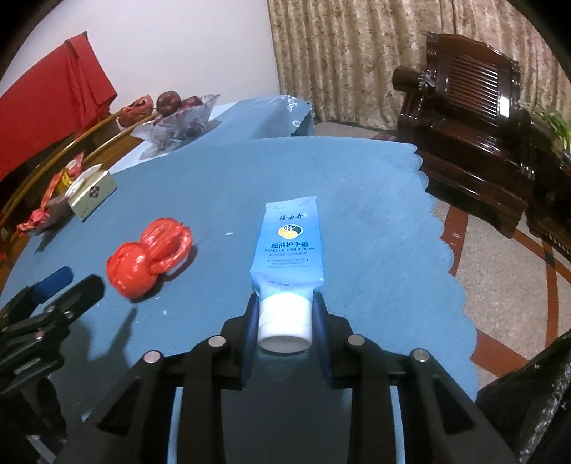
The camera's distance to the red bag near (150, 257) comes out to 15.4 cm.
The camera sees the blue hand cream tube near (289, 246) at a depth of 15.0 cm.
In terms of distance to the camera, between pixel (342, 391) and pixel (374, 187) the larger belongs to pixel (374, 187).
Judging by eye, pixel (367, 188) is 21.6 cm from the camera.
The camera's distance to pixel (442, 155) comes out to 77.5 cm.
